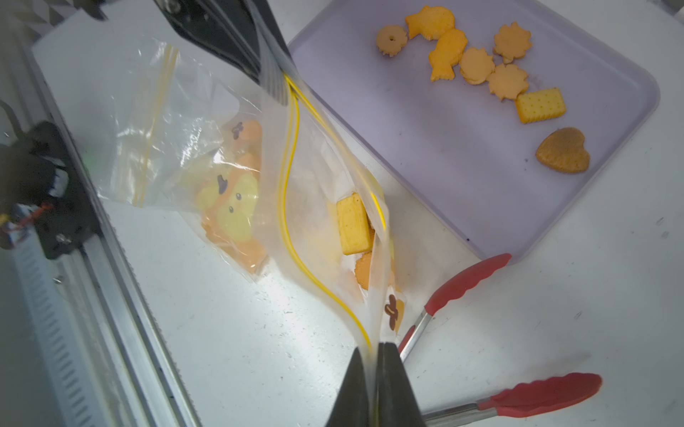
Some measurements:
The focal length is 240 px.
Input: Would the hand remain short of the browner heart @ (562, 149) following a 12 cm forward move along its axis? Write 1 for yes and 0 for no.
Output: 1
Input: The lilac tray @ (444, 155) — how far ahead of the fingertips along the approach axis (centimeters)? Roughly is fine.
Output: 22 cm
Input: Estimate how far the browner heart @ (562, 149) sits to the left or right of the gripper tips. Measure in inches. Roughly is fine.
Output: 8 in right
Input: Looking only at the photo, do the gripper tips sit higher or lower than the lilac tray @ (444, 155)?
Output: Lower
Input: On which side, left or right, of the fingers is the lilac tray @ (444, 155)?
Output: Right
